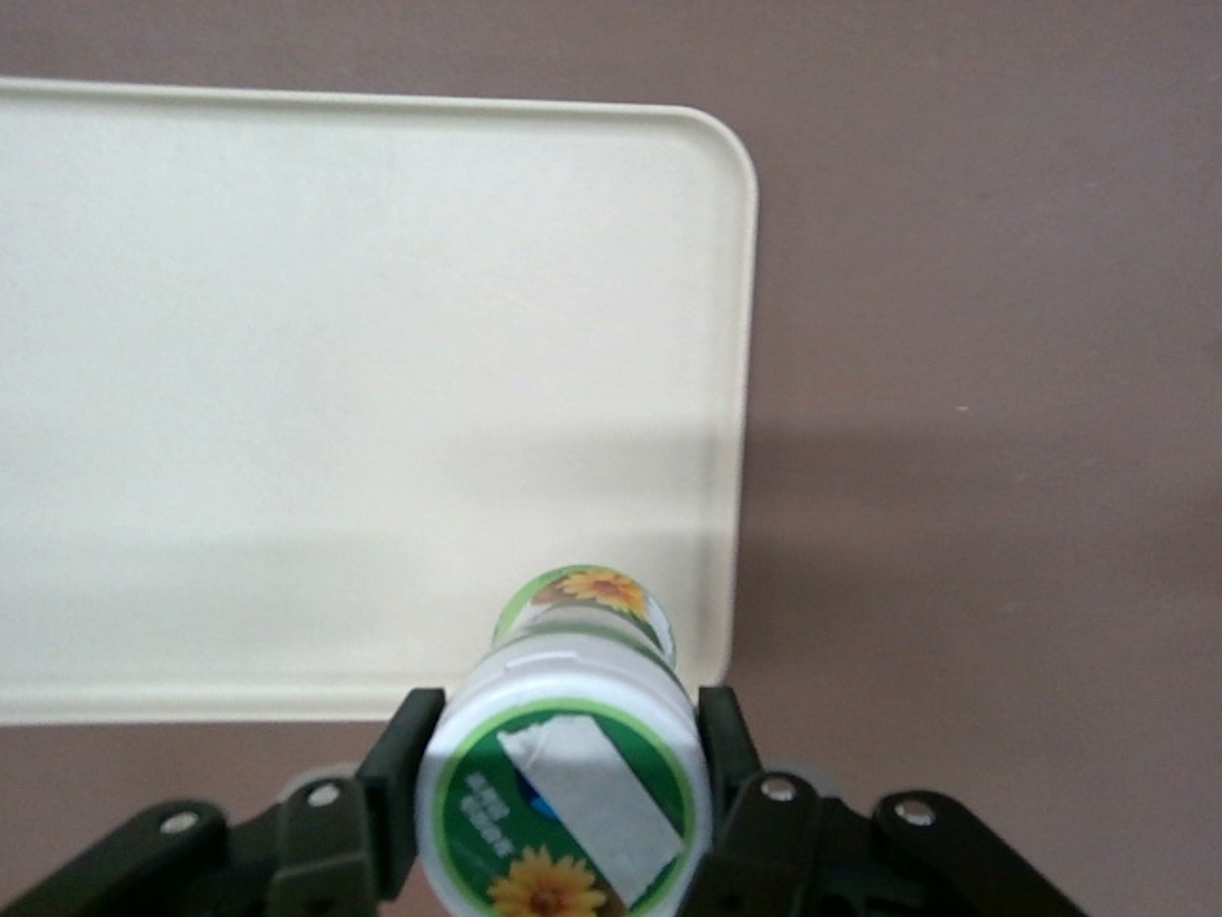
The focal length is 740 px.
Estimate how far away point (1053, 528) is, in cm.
35.2
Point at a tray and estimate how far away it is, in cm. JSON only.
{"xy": [358, 362], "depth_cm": 31.3}
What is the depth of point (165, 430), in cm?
31.3
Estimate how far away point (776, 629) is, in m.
0.355
